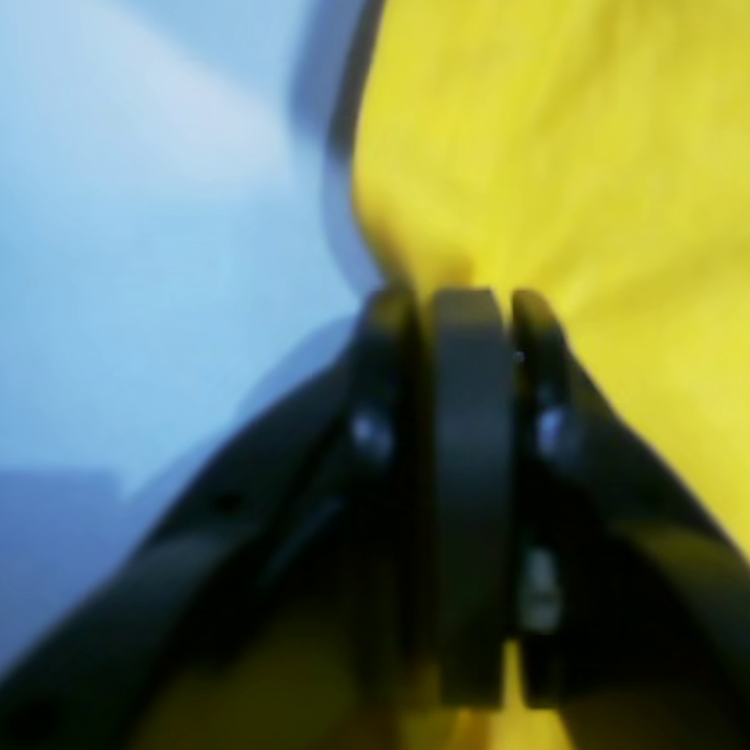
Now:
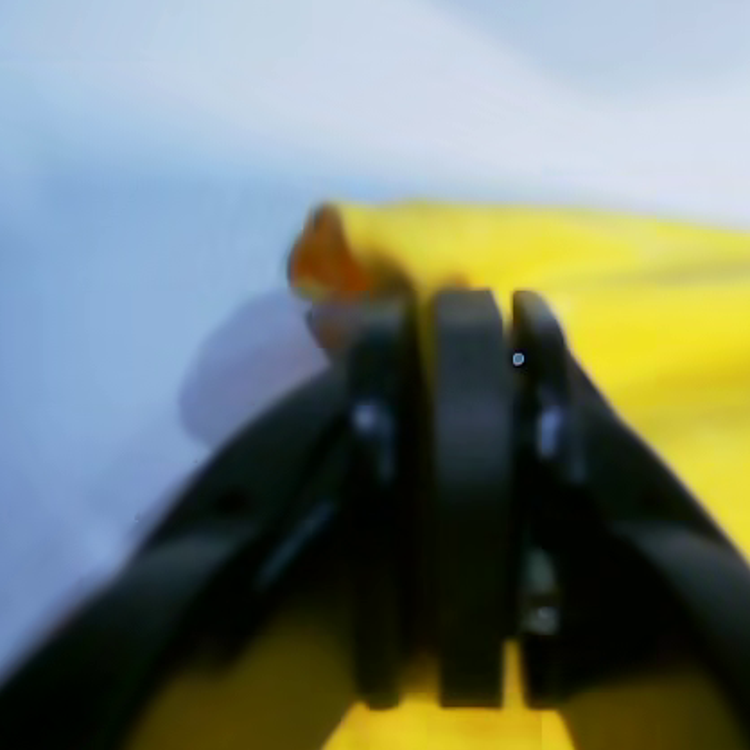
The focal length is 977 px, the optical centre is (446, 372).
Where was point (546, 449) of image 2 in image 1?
on the gripper
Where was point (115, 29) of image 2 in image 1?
out of view
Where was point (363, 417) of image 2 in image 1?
on the gripper
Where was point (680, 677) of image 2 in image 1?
on the gripper
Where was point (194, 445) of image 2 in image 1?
out of view
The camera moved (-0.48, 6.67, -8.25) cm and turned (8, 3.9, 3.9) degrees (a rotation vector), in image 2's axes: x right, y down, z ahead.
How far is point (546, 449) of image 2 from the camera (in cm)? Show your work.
Same point in image 1: it moves with the camera, so can't triangulate
Depth ≈ 9.2 cm
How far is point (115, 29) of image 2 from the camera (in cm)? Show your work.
Same point in image 1: out of view, so can't triangulate
Depth ≈ 21.5 cm
